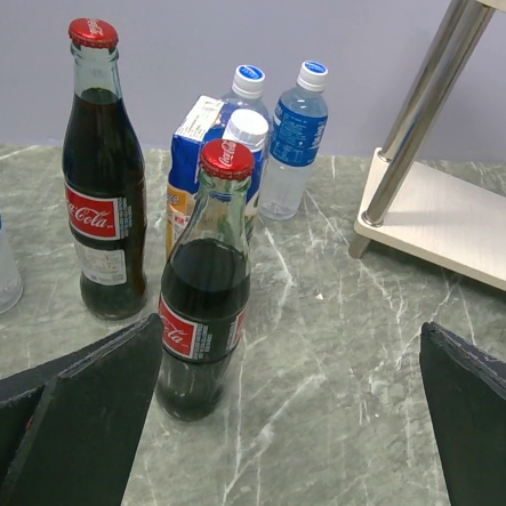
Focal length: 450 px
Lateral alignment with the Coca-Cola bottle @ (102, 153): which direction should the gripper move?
left
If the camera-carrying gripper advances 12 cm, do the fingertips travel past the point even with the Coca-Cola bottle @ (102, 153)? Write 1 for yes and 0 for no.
0
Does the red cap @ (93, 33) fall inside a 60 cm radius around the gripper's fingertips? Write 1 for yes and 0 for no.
1
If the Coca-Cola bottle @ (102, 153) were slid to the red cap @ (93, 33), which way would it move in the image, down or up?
up
